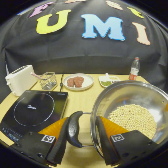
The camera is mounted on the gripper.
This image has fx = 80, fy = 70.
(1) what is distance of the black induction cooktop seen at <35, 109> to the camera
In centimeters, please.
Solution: 23.4cm
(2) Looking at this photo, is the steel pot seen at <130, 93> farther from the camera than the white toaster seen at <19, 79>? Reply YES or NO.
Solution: NO
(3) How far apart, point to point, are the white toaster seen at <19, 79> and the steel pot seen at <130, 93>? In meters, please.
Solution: 0.588m
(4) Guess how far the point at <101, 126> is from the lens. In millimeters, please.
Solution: 91mm
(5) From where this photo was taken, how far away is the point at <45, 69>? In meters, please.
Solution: 0.629m
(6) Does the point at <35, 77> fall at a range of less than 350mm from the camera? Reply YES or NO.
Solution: NO
